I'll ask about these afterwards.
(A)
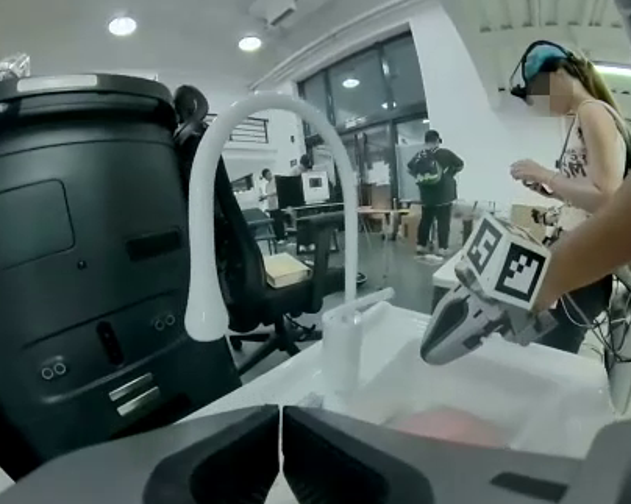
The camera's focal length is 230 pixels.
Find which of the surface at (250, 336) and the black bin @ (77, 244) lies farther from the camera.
the surface at (250, 336)

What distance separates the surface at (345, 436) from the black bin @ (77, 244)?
around 45.8 cm

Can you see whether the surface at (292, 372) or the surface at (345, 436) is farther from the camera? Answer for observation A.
the surface at (292, 372)

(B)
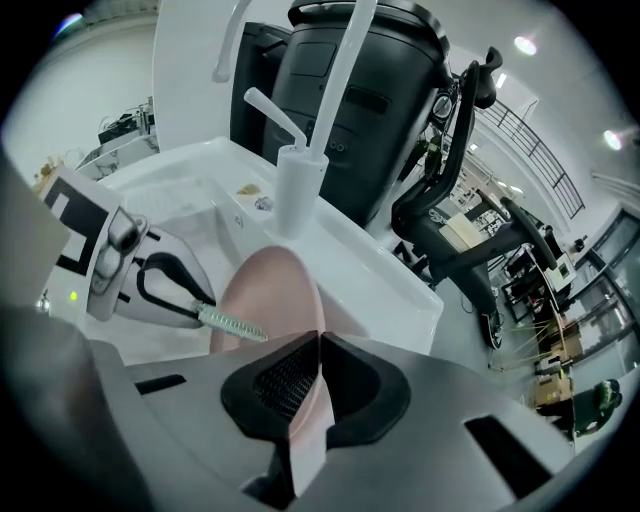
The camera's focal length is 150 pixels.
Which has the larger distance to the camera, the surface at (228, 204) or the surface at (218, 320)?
the surface at (228, 204)

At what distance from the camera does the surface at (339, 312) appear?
around 17.7 cm

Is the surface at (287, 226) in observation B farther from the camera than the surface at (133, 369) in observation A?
no

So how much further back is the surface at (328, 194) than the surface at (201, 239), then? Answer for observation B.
around 25.0 cm

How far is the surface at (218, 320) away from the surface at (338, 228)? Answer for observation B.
around 20.4 cm

